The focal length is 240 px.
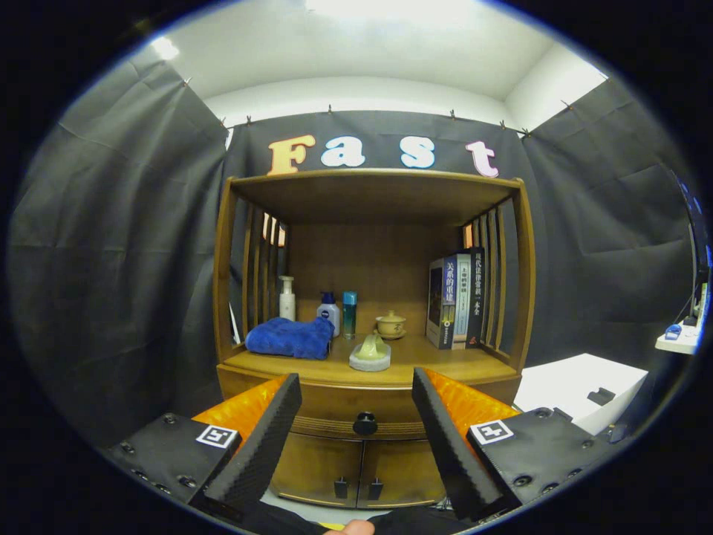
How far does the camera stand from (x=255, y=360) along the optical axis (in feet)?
1.341

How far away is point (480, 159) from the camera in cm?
114.3

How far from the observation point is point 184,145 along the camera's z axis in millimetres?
800

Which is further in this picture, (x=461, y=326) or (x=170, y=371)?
(x=170, y=371)

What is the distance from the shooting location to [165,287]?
739 mm

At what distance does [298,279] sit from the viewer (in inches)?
28.95

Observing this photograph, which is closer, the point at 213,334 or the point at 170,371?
the point at 170,371

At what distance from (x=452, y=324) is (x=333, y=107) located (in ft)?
5.285

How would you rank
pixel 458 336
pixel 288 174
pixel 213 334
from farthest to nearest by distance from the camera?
pixel 213 334
pixel 458 336
pixel 288 174

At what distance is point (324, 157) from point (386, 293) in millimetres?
959

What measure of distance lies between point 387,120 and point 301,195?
1168mm

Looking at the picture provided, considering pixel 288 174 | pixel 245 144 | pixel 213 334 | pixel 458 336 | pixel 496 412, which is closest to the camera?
pixel 496 412

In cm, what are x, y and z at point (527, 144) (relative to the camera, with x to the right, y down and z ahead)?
(119.8, -100.0, 111.2)

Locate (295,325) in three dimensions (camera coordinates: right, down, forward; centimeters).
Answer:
(-13.9, 14.9, 51.8)

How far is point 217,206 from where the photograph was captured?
1.092 meters

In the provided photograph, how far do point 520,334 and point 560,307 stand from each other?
1078 millimetres

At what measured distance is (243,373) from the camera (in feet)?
1.142

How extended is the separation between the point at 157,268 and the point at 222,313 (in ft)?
2.120

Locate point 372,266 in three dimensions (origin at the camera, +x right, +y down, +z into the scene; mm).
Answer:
(48, -4, 714)

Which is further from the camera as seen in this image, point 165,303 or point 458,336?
point 165,303

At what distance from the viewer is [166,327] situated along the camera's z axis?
71.6 centimetres

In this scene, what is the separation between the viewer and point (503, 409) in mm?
76

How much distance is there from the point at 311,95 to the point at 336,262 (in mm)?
1545
